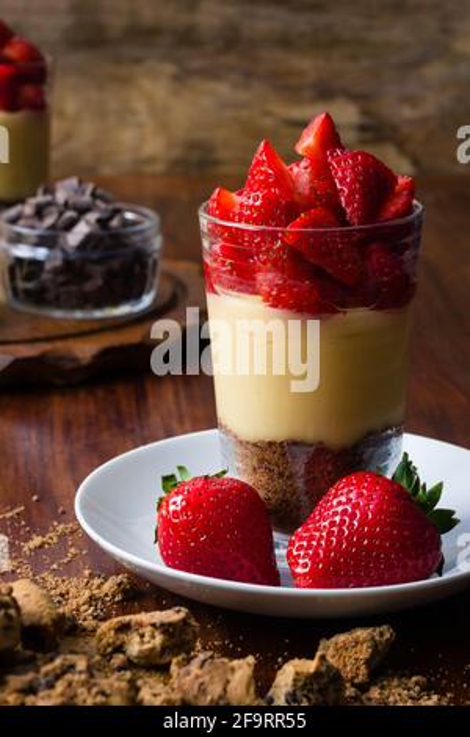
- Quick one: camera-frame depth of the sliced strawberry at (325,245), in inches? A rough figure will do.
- About 26 in from the camera.
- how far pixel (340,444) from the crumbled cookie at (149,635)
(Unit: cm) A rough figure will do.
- Approximately 11 cm.
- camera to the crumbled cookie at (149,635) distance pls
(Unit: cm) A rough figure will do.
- The depth is 61 cm.
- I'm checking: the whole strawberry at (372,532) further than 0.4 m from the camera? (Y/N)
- Y
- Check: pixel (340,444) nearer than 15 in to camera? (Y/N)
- N
